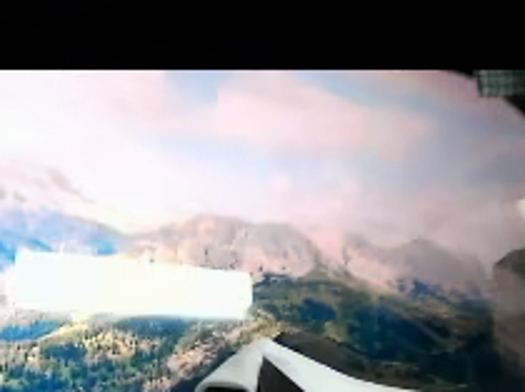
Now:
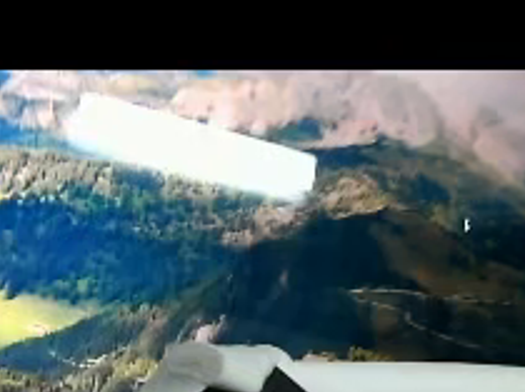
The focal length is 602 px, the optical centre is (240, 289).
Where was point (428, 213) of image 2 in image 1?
[320, 330]
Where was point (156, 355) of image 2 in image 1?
out of view
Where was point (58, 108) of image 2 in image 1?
out of view
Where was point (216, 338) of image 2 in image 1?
out of view
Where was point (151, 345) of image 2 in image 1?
out of view
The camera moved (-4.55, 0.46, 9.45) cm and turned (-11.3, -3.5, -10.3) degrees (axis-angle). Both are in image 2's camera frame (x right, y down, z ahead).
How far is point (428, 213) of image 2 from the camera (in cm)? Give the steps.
Match in image 1: (320, 330)
Lens distortion: small
Without the rotation = (320, 330) rotated by (11.3, 3.5, 10.3) degrees = (360, 228)
Shift in x = 360 - 428 = -68 px
Pixels from centre = 360 - 240 = 120 px
Depth = (focal length · move right - pixels from centre · move ahead) / shift = (602 · (-4.55) - 120 · 9.45) / (-68) = (-2739.1 - 1134) / (-68) = -3873.1 / (-68) = 57.0 cm
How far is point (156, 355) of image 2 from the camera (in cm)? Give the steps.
Match in image 1: out of view, so can't triangulate
Depth ≈ 44.7 cm
